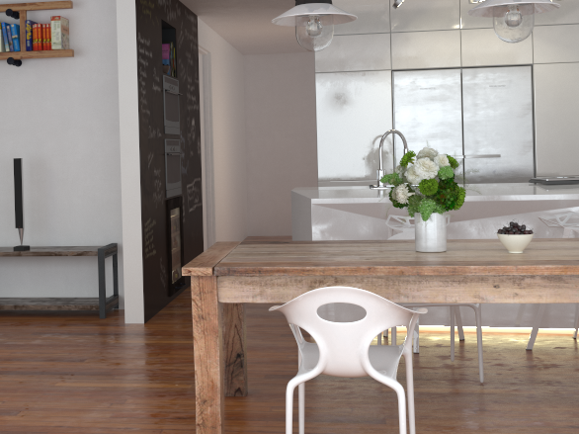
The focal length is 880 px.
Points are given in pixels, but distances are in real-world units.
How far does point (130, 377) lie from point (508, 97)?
163 inches

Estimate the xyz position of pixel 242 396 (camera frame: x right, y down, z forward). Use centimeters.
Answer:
(-23, 86, 428)

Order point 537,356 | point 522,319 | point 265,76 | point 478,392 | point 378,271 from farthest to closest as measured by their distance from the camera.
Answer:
point 265,76
point 522,319
point 537,356
point 478,392
point 378,271

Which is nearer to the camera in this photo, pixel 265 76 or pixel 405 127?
pixel 405 127

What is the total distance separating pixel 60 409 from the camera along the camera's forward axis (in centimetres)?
408

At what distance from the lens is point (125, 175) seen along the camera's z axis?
6.03m

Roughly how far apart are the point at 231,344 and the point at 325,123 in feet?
11.4

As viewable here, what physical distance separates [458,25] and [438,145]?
3.30 ft

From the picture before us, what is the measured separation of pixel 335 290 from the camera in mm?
3045

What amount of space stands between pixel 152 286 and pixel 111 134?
3.95ft

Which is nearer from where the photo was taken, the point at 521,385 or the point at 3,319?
the point at 521,385

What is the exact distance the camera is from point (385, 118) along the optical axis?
7.37 meters

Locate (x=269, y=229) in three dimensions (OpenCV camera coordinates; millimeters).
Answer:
(-285, 174, 12159)

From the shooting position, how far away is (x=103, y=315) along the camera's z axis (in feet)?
20.6

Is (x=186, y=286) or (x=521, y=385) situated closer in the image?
(x=521, y=385)

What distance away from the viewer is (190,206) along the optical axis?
25.7 feet

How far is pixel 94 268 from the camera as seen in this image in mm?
6655

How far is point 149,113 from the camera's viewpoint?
630cm

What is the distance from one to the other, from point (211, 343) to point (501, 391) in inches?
63.6

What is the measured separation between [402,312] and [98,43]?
165 inches

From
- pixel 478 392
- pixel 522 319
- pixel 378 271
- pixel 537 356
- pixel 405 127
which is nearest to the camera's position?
pixel 378 271

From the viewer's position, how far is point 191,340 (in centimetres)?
554

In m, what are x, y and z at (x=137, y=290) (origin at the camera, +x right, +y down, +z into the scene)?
(-1.06, 0.51, 6.09)
